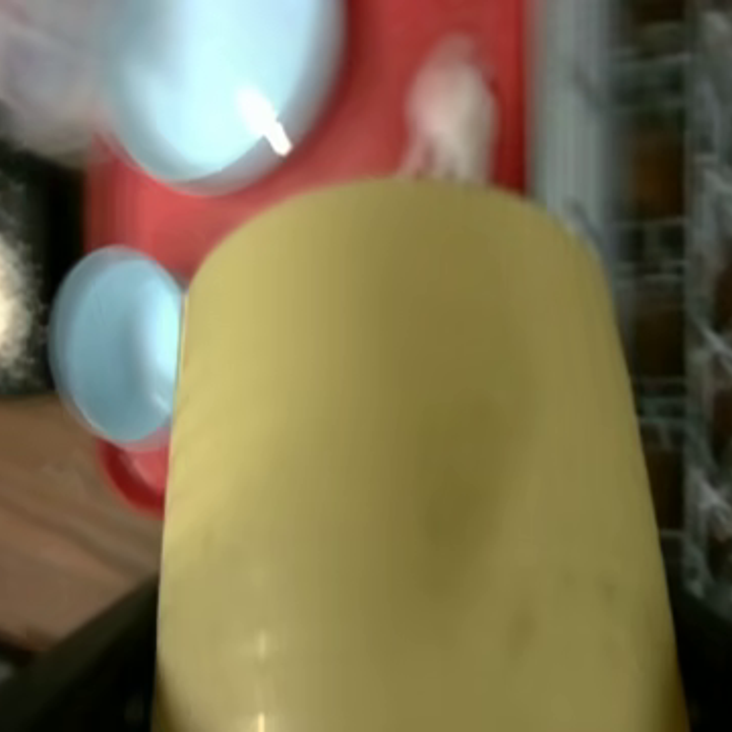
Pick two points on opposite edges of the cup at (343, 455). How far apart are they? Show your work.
True size ≈ 6.1 cm
Opposite edges: (171, 455), (643, 455)
Apparent size = 643 - 171 = 472 px
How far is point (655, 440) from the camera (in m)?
0.30
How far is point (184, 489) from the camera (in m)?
0.08
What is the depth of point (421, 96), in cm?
35.1
